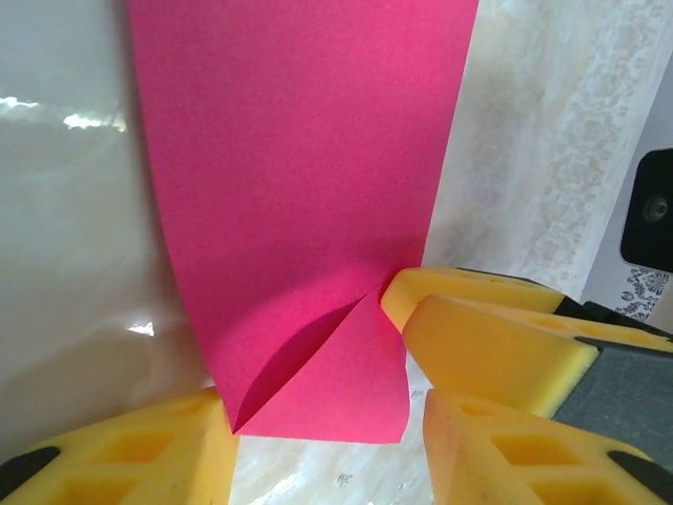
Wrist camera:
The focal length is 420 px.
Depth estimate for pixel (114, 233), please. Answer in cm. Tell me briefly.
Along the camera's viewing axis, pixel (114, 233) is 7.0 centimetres out.
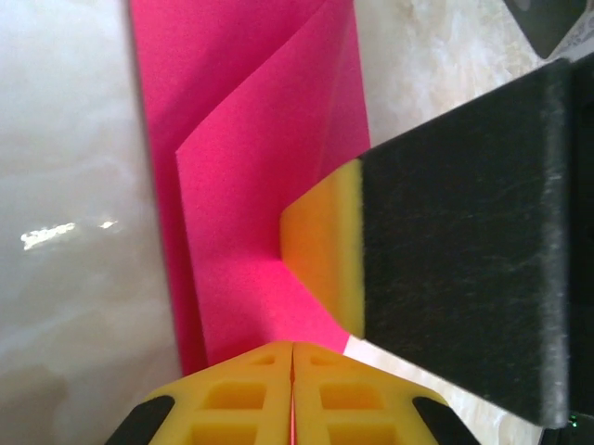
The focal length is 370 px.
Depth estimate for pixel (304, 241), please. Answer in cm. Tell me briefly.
Along the camera's viewing axis, pixel (304, 241) is 8.5 centimetres out.
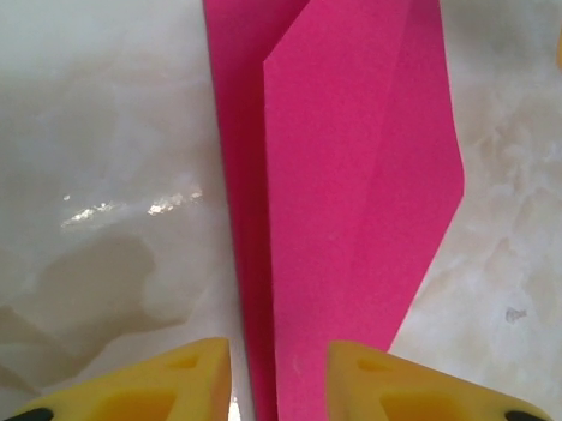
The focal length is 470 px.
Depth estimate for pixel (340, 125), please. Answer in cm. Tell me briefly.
Along the camera's viewing axis, pixel (340, 125) is 14.5 centimetres out.
